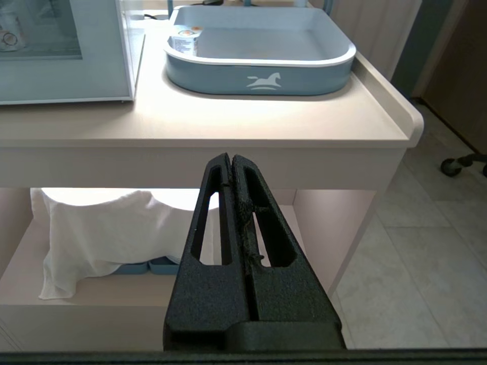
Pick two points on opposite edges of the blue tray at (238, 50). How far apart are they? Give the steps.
Physical size ≈ 32.5 cm
Edge pixels: (164, 50), (355, 50)
Apparent size = 355 - 164 = 191 px
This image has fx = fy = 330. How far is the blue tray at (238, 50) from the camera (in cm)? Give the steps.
Distance = focal length · physical size / apparent size = 330 · 32.5 / 191 = 56.2 cm
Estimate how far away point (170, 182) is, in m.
0.521
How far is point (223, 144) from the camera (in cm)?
46.8
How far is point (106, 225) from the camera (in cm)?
74.8
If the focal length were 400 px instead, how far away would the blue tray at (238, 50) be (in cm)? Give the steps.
Distance = focal length · physical size / apparent size = 400 · 32.5 / 191 = 68.1 cm
